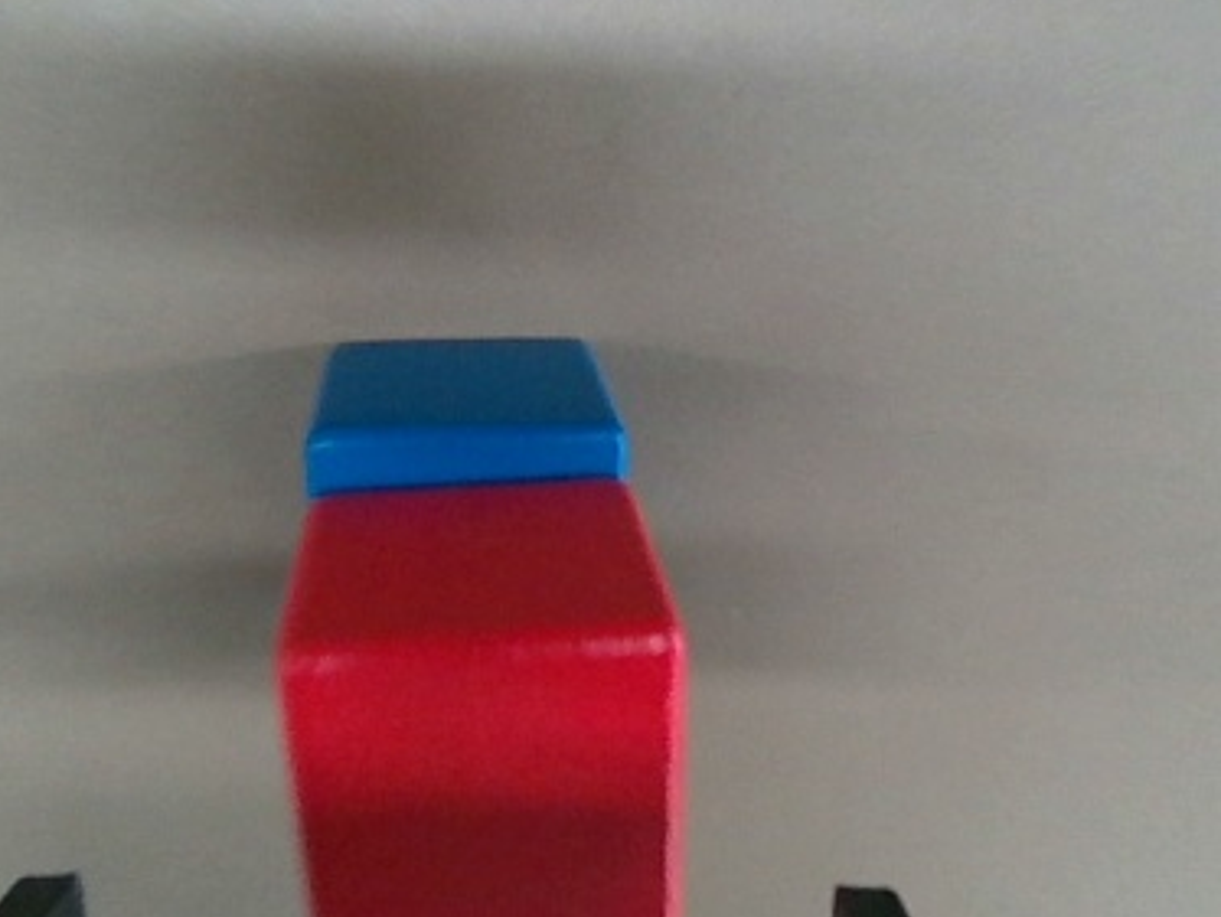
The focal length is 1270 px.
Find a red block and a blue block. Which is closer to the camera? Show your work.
Red block: pixel (484, 634), depth ≈ 15.2 cm
Blue block: pixel (419, 412), depth ≈ 19.9 cm
Depths: 15.2 < 19.9
Closer: red block
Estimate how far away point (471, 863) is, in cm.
16.1
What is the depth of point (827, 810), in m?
0.280
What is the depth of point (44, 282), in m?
0.222
